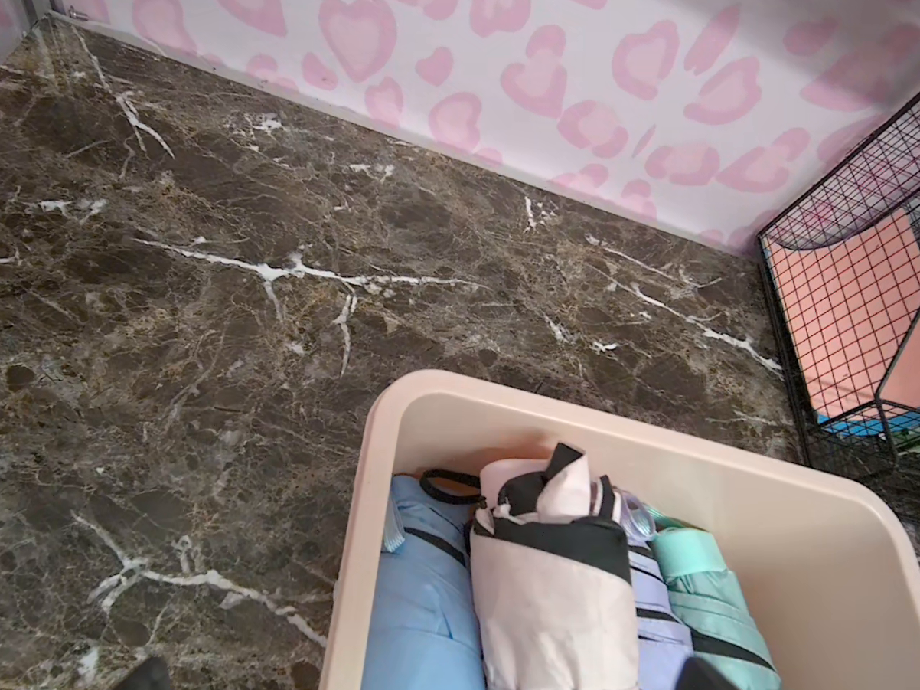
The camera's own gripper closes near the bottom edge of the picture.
Tell me how far the end effector's fingertips are from the storage box at <736, 481>. Give it in centimetres.
~25.1 centimetres.
